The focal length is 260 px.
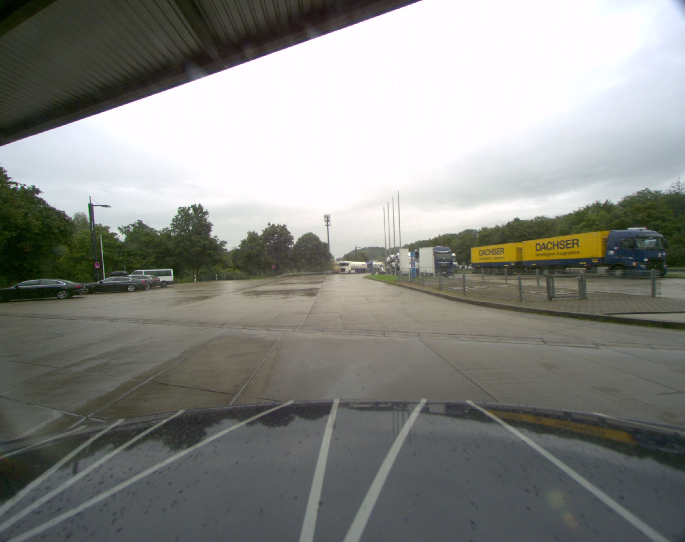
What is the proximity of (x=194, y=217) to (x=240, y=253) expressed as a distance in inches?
662

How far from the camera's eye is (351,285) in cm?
2269

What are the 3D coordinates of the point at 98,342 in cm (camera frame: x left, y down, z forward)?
(612, 179, 633)

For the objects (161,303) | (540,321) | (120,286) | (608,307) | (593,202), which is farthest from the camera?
(593,202)

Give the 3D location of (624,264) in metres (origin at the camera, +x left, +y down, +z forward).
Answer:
(-22.01, -0.55, 20.66)

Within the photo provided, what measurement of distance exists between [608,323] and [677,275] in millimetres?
25840

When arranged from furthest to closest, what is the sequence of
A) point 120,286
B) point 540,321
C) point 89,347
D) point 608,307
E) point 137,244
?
point 137,244 > point 120,286 > point 608,307 > point 540,321 > point 89,347

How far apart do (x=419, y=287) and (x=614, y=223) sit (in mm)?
38172

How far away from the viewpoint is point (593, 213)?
127 feet

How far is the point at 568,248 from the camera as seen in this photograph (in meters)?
24.8

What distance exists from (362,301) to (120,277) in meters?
22.3

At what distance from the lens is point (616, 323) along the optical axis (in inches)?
246

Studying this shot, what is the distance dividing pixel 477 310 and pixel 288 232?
54.6 meters

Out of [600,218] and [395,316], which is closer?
[395,316]

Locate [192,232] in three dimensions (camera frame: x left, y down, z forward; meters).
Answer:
(23.88, -6.08, 40.35)

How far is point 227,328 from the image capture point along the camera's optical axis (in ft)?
23.9

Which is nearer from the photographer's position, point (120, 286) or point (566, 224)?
point (120, 286)

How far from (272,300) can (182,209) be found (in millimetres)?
37659

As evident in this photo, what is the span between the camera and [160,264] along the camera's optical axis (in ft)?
133

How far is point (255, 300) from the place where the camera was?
13.9m

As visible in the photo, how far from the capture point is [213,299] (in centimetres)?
1497

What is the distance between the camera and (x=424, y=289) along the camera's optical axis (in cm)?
1537

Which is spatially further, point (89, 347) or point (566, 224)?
point (566, 224)
